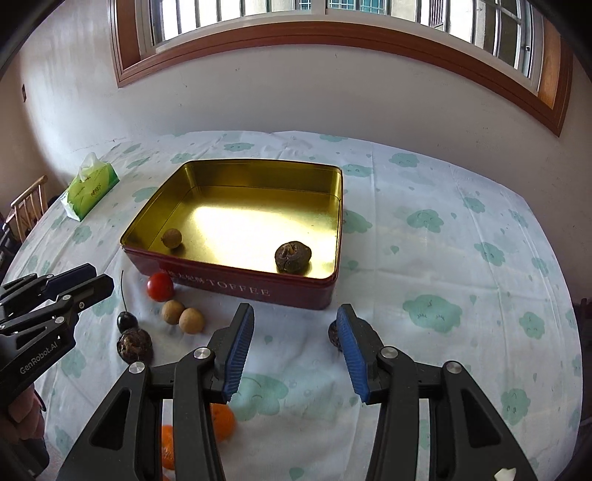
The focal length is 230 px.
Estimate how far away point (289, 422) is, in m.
0.142
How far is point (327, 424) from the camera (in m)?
0.140
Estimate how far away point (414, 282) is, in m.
0.222
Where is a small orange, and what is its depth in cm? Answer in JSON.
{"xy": [225, 423], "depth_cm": 12.1}
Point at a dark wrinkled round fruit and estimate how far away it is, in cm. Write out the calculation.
Location: (292, 256)
Edges: (274, 257), (310, 257)
Size in pixels = 310 - 274 = 36 px
True size ~ 3.6 cm
Distance from the camera = focal length * true size / size in pixels = 230 * 3.6 / 36 = 23.0 cm
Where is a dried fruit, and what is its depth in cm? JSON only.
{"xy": [171, 311], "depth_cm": 18.3}
